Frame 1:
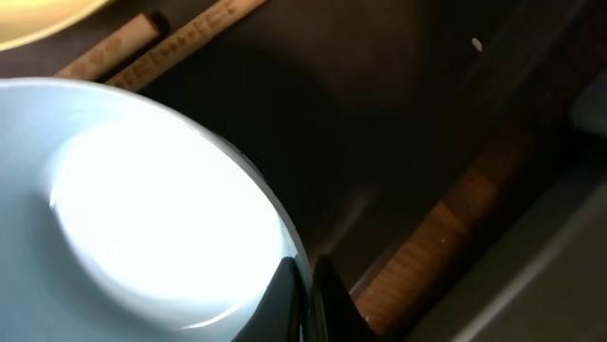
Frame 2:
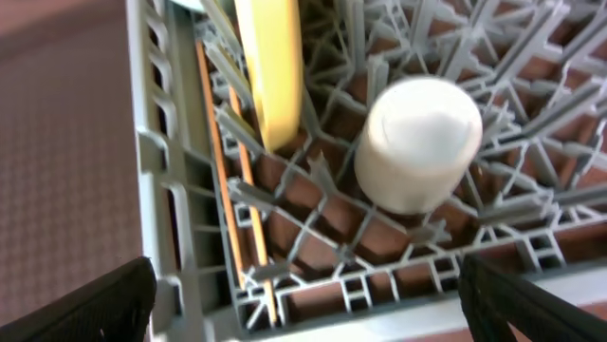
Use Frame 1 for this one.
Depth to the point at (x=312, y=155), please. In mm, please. ~121 mm
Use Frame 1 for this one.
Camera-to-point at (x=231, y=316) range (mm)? ~127 mm
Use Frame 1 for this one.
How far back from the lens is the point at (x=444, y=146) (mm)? ~123 mm
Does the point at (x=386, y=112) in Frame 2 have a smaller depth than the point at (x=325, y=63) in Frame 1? no
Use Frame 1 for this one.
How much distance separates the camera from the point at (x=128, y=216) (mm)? ~120 mm
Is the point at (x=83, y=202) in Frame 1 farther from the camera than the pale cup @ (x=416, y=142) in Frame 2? no
